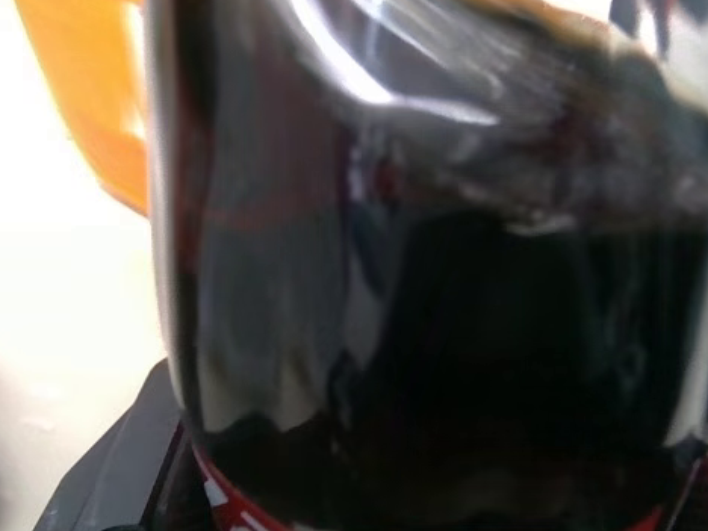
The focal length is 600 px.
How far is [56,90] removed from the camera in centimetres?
18.3

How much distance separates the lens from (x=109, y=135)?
0.18 m

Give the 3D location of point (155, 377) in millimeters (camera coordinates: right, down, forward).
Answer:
(-26, 14, 76)

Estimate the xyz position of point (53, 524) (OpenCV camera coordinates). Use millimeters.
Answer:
(-30, 26, 59)

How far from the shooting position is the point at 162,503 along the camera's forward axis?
6.1 centimetres

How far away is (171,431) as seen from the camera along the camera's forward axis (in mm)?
68

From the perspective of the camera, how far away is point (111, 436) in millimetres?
68

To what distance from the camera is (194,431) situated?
0.06m

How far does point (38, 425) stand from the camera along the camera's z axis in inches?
6.30

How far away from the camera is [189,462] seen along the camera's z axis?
0.220ft

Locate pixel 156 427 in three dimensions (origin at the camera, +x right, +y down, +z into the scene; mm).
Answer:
(-23, 19, 68)

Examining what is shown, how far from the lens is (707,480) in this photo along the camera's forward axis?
65 millimetres
